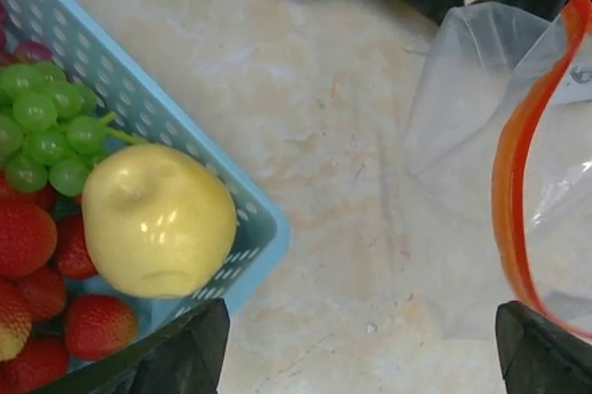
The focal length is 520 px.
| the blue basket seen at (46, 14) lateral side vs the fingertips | Left. |
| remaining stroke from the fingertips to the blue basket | 177 mm. |
